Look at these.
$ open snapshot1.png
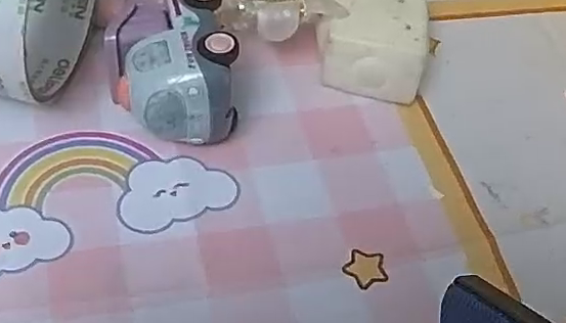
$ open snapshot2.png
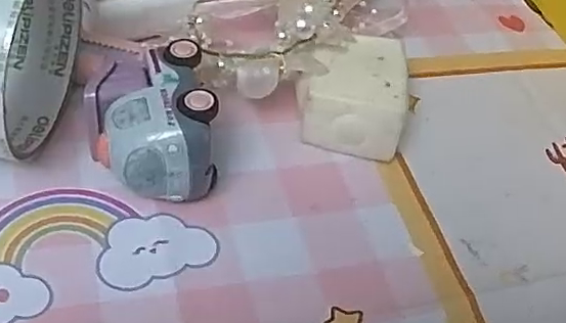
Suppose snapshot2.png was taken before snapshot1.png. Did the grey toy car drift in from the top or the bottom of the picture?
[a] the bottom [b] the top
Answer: [a] the bottom
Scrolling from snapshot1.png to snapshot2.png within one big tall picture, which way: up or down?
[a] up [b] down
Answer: [a] up
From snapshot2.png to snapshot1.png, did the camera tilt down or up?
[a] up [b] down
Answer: [b] down
